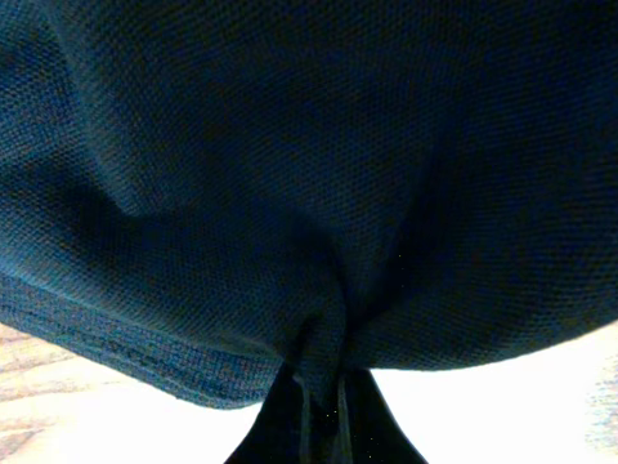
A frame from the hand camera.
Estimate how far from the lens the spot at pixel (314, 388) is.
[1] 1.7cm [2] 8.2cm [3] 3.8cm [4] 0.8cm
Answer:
[2] 8.2cm
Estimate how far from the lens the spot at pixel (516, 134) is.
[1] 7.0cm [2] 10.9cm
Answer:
[1] 7.0cm
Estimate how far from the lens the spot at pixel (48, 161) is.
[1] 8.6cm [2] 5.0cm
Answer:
[1] 8.6cm
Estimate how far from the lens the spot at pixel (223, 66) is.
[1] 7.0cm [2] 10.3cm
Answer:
[1] 7.0cm
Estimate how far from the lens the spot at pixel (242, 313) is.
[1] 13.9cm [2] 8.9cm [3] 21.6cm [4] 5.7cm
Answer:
[2] 8.9cm
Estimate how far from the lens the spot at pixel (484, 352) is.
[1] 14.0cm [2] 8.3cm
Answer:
[2] 8.3cm
